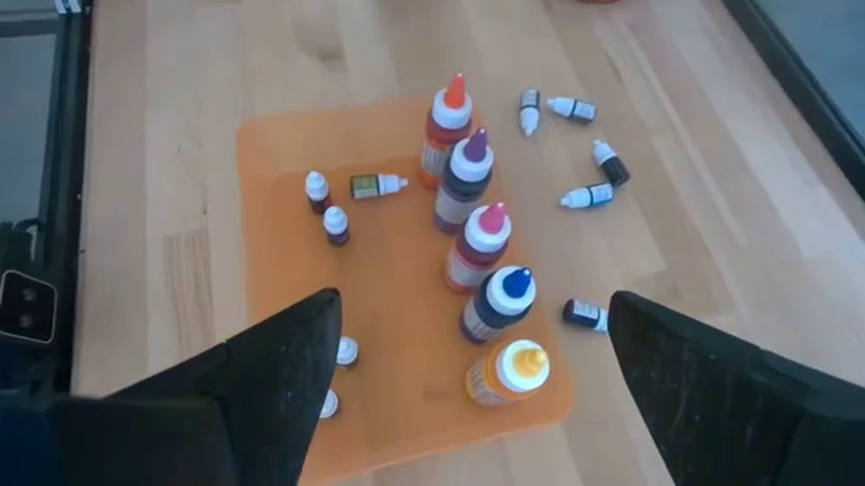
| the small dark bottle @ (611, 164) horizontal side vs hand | right |
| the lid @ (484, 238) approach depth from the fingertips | 161 mm |
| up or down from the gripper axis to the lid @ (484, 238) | down |
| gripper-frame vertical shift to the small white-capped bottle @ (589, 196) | 43 mm down |
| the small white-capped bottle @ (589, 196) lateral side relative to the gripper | right |
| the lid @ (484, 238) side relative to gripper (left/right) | right |
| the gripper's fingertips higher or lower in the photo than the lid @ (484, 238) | lower |
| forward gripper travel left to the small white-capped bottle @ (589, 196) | 283 mm |
